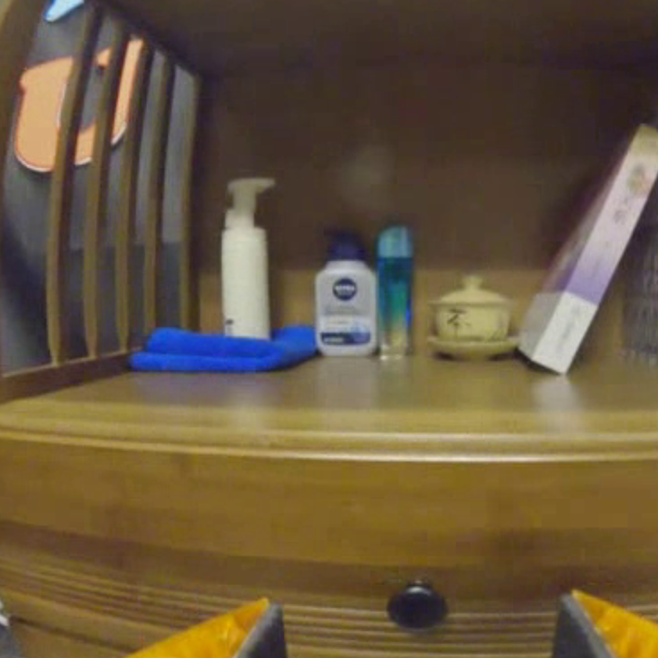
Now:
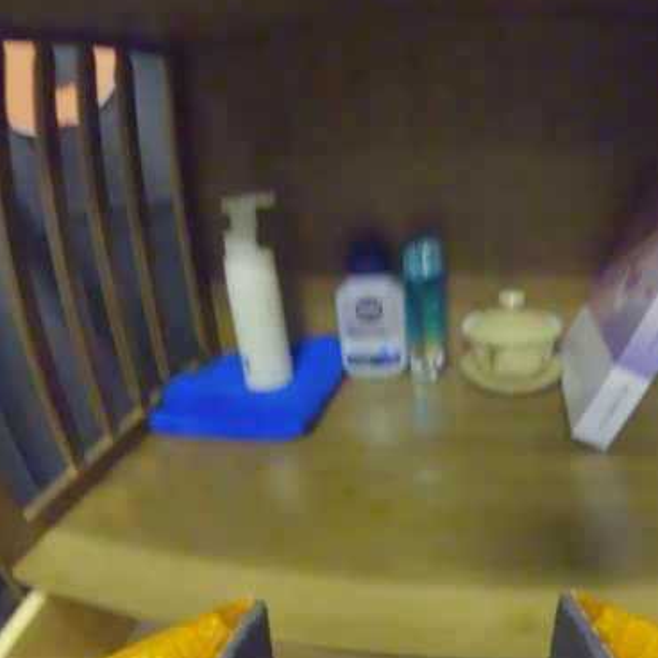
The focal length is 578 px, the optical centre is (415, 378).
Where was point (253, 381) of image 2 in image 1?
[232, 332]
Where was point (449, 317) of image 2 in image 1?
[415, 304]
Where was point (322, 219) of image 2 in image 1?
[308, 221]
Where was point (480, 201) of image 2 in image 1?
[444, 204]
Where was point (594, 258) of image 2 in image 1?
[542, 252]
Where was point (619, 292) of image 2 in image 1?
[563, 257]
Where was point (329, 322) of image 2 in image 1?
[308, 308]
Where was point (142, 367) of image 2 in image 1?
[134, 314]
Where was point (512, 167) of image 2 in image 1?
[471, 177]
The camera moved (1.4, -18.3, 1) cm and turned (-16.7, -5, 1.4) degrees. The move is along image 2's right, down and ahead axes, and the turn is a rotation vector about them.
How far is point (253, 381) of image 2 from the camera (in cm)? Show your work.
In image 1: (232, 332)
Lens distortion: too large to triangulate
Depth ≈ 47.6 cm
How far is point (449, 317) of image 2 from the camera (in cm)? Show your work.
In image 1: (415, 304)
Lens distortion: too large to triangulate
Depth ≈ 51.8 cm
